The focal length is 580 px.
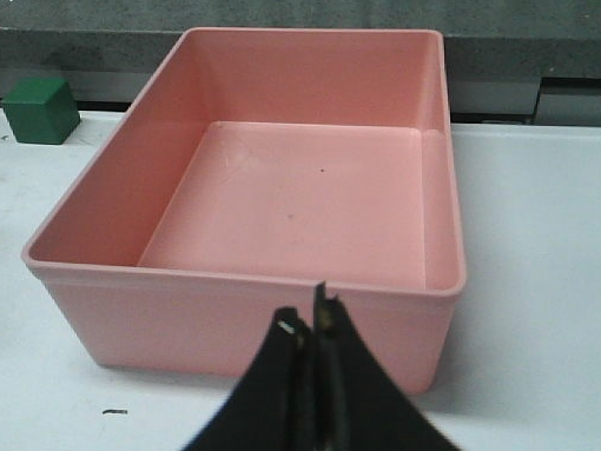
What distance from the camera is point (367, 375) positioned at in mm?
87

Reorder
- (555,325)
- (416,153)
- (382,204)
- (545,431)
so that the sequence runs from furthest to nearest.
(416,153) > (382,204) > (555,325) > (545,431)

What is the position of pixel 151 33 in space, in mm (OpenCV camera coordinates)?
(-147, -189, 563)

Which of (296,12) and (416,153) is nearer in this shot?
(416,153)

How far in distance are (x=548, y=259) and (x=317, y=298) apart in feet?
0.884

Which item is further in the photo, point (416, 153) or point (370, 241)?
point (416, 153)

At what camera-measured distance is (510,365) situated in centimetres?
37.3

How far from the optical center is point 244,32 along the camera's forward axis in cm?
53.4

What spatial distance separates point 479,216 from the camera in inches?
18.88

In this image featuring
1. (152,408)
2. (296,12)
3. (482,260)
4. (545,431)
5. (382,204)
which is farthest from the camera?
(296,12)

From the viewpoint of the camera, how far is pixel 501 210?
0.483 metres

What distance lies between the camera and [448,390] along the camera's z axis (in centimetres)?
36.2

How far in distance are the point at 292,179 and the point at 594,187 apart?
26.0 centimetres

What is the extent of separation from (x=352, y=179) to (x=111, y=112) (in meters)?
0.292

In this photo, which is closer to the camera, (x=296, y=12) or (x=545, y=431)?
(x=545, y=431)

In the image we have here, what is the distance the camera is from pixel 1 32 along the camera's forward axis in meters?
0.587

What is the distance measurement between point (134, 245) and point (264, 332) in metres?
0.163

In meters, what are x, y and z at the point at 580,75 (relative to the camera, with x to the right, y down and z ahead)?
(0.256, -0.137, 0.529)

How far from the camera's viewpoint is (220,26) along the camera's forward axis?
0.568m

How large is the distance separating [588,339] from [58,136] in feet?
1.655

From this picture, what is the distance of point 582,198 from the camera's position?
49.0cm

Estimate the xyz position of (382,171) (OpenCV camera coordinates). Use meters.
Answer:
(0.075, -0.049, 0.526)

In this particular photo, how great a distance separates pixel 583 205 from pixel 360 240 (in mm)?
191
